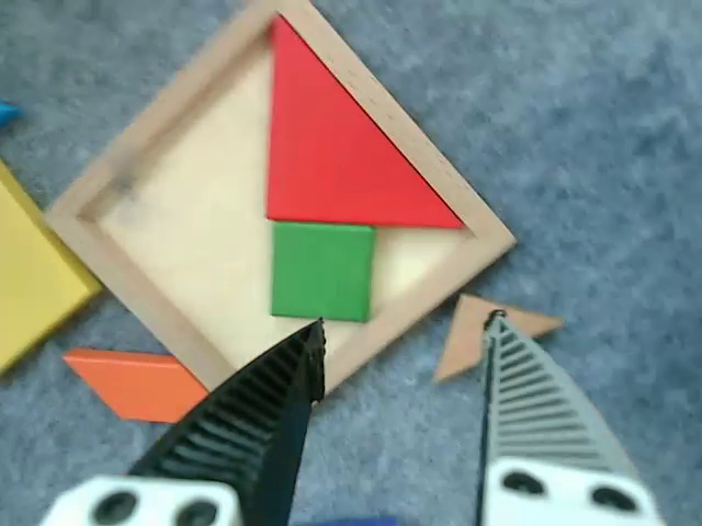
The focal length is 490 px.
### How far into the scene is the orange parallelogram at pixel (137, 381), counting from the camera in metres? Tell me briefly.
Roughly 0.192 m from the viewpoint.

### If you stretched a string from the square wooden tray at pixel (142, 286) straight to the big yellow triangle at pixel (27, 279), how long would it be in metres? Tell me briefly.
My estimate is 0.044 m.

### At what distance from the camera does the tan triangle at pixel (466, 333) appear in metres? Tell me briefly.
Roughly 0.174 m from the viewpoint.

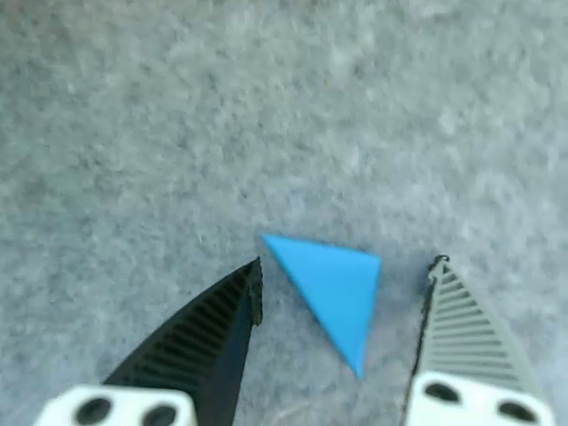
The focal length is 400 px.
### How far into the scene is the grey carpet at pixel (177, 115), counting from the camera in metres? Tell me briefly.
Roughly 0.125 m from the viewpoint.

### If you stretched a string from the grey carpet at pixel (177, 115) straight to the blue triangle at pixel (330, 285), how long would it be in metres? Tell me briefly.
My estimate is 0.070 m.

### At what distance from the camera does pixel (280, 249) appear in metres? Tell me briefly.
Roughly 0.113 m from the viewpoint.

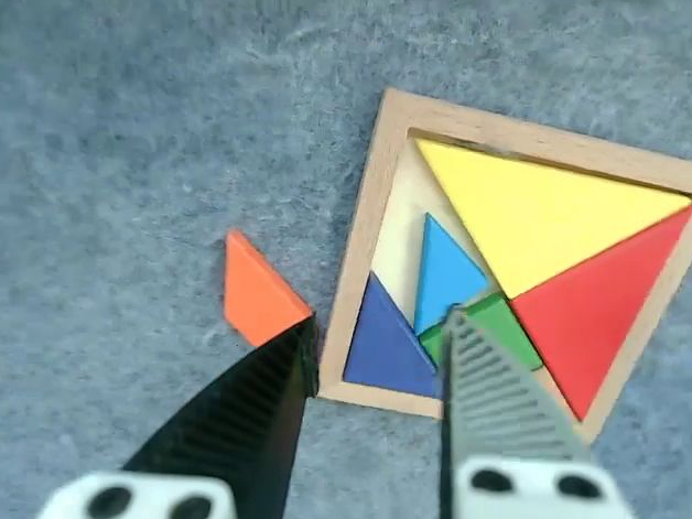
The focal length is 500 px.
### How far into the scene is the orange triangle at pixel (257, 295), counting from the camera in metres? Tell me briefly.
Roughly 0.186 m from the viewpoint.

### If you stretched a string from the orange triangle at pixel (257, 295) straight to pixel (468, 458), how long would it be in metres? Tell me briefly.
My estimate is 0.121 m.

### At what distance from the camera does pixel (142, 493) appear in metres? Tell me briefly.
Roughly 0.073 m from the viewpoint.

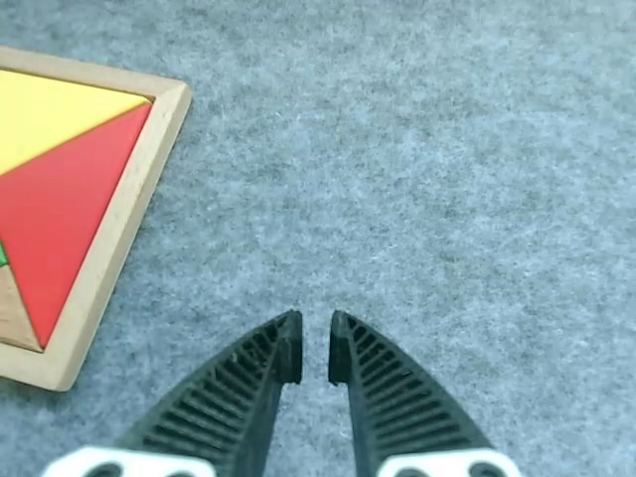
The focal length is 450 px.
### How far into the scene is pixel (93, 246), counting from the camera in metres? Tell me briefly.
Roughly 0.158 m from the viewpoint.

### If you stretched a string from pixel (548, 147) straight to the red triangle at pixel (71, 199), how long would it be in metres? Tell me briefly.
My estimate is 0.179 m.

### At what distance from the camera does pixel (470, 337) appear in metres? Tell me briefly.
Roughly 0.152 m from the viewpoint.

